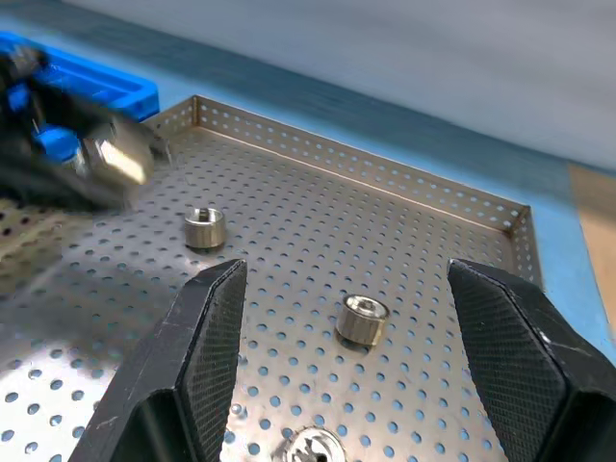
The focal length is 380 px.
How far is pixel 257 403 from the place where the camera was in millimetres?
227

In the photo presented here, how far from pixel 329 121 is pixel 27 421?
18.14 inches

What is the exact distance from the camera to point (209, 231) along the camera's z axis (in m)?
0.300

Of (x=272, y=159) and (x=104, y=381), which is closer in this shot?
(x=104, y=381)

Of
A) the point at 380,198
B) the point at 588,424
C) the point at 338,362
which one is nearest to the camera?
the point at 588,424

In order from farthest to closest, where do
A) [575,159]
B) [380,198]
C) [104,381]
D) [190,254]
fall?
1. [575,159]
2. [380,198]
3. [190,254]
4. [104,381]

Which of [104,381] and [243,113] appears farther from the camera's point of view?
[243,113]

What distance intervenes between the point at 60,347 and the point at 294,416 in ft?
0.489

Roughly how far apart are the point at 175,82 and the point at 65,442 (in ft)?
1.615

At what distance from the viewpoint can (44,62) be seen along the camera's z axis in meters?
0.182

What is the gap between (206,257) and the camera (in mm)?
307

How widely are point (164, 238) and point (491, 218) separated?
1.103 ft

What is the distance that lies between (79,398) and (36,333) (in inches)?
2.21

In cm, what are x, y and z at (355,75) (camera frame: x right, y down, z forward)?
(8.7, -26.4, 62.7)

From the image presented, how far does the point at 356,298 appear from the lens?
28.0 centimetres

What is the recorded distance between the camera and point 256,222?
351mm

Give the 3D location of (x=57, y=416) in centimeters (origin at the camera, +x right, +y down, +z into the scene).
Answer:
(-13.4, 9.9, 20.3)

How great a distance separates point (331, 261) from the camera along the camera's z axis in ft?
1.082

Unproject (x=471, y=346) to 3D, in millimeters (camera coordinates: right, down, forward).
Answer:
(41, 28, 93)

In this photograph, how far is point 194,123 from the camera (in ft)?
1.532

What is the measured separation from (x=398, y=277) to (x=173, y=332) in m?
0.284

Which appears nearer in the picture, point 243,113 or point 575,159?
point 243,113

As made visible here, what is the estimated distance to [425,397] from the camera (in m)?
0.250
